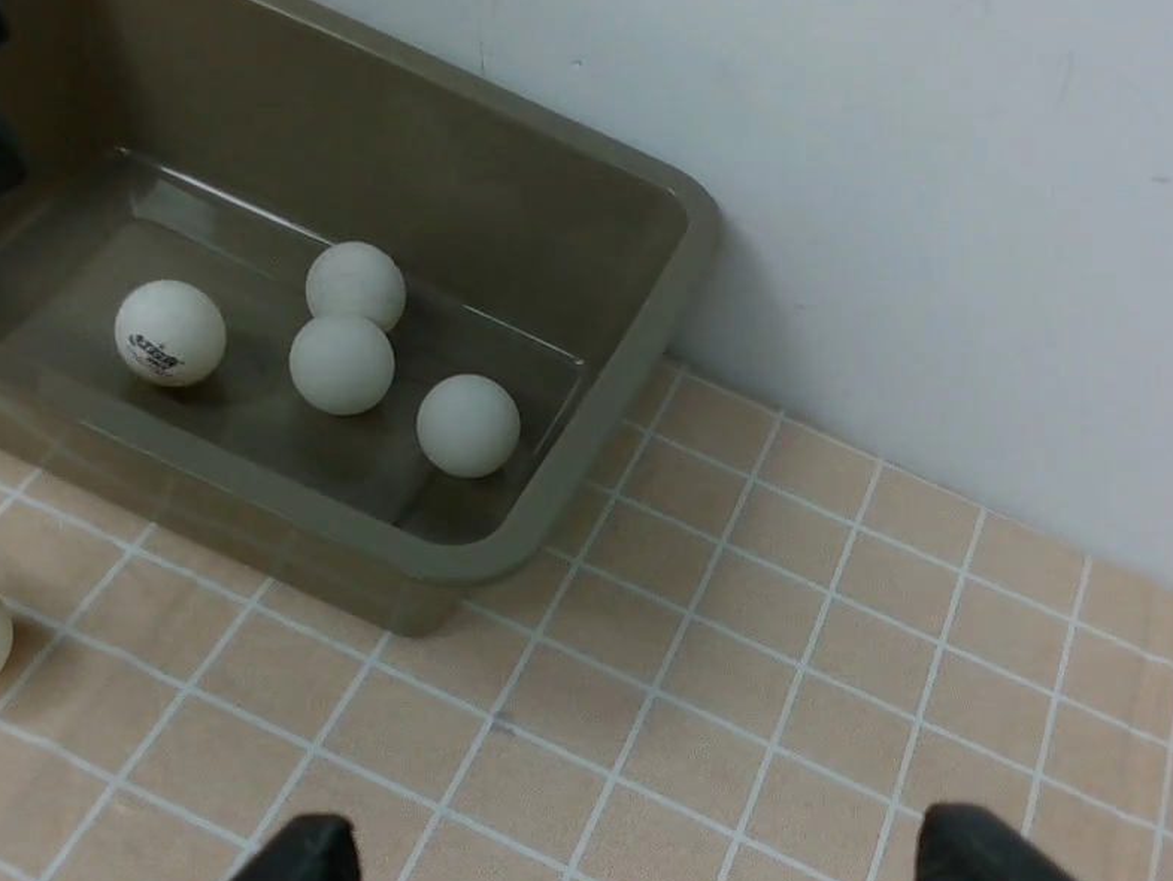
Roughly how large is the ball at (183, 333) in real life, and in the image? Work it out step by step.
Real size ~ 4.1 cm
Endpoints: (115, 333), (226, 333)
Size in the image = 226 - 115 = 111 px
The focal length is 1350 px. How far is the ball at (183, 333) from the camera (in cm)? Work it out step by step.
Depth = focal length * real size / size in the image = 1350 * 4.1 / 111 = 49.9 cm
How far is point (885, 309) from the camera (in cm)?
55.1
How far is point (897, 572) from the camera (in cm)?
55.9
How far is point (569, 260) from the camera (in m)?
0.571
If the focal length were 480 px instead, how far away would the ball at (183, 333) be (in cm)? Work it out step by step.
Depth = focal length * real size / size in the image = 480 * 4.1 / 111 = 17.7 cm
